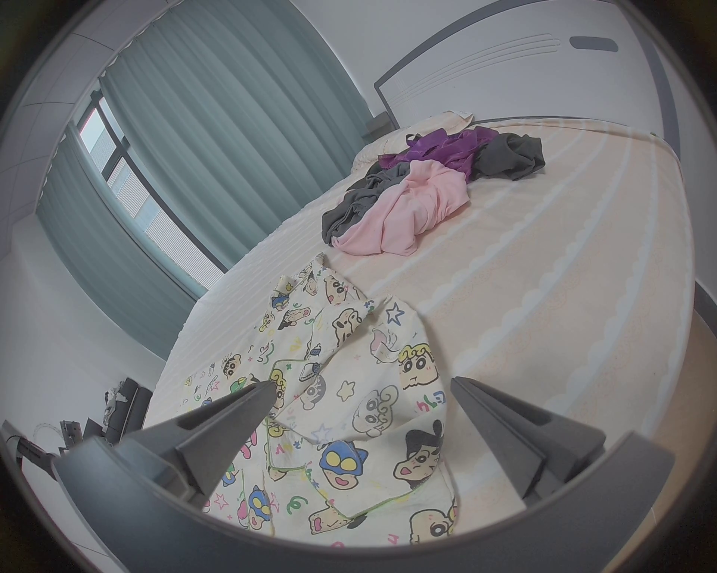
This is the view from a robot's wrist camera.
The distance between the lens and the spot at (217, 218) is 1277 mm.
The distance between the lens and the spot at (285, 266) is 542 mm.
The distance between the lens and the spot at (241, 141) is 1058 mm.
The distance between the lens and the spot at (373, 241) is 317 mm.
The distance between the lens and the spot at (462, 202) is 273 mm.
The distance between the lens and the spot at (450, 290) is 203 mm.
